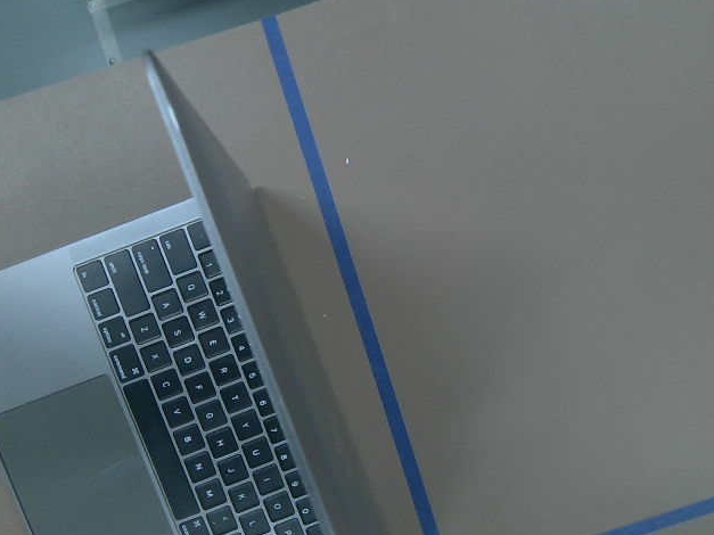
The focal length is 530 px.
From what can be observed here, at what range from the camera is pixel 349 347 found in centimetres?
35.9

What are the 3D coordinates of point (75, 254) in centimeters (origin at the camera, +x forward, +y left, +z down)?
(34.7, 18.4, -0.9)

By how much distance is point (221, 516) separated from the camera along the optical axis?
1.136 feet

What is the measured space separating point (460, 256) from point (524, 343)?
7.3cm

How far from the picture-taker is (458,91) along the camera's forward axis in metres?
0.355

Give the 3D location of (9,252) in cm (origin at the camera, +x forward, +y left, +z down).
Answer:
(35.5, 23.3, -1.0)

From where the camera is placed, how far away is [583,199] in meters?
0.356

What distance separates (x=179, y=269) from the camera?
0.344 meters

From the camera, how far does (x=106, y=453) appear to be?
34.6cm

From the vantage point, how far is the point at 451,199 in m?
0.357

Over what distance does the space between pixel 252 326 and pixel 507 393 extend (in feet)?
0.867

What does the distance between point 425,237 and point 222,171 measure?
0.182 meters

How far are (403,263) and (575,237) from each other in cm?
11.8

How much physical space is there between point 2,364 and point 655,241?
441 millimetres

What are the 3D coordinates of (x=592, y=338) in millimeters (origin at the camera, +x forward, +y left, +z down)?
(358, -160, 48)

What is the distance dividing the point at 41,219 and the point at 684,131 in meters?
0.437

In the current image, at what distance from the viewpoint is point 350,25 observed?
13.97 inches

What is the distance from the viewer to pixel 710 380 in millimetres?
358
